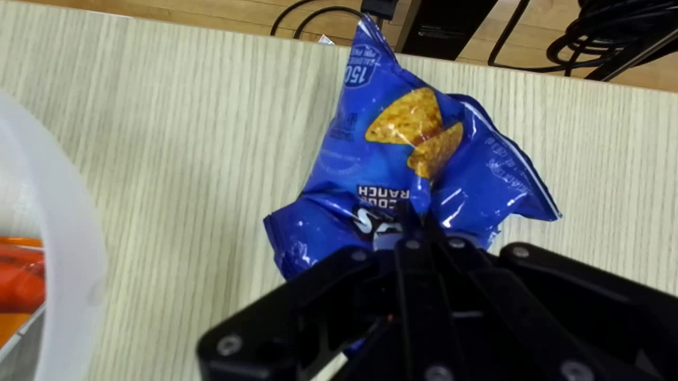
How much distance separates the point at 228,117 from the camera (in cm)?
21.5

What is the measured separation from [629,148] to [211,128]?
240 mm

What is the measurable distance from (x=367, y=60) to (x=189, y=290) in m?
0.146

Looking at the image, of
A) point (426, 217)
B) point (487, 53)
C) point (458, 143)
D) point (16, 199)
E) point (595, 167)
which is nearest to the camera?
point (426, 217)

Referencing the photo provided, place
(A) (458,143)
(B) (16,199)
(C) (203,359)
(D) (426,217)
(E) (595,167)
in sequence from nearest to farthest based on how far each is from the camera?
(C) (203,359) < (D) (426,217) < (A) (458,143) < (B) (16,199) < (E) (595,167)

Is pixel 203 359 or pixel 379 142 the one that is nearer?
pixel 203 359

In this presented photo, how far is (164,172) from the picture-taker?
0.688 ft

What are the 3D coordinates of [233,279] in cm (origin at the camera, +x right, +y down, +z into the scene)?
(-5.7, 4.7, 20.5)

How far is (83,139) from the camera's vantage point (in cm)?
20.9

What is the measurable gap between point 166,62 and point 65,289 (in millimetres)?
138

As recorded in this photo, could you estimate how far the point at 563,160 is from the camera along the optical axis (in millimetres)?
223

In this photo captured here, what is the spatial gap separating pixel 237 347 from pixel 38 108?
20.2cm

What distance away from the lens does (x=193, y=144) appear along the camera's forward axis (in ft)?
0.696

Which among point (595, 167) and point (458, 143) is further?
point (595, 167)

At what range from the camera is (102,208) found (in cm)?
20.5

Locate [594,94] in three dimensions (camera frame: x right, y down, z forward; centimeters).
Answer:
(14.8, -5.6, 22.7)

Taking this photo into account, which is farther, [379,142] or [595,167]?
[595,167]

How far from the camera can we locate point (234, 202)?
0.210 meters

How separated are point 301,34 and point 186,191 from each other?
85.1 cm

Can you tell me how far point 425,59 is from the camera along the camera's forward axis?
22.1 centimetres

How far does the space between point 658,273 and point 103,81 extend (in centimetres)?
32.7

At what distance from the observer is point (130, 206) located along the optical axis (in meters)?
0.206

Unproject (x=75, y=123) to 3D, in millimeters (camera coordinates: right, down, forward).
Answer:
(-143, -36, 209)
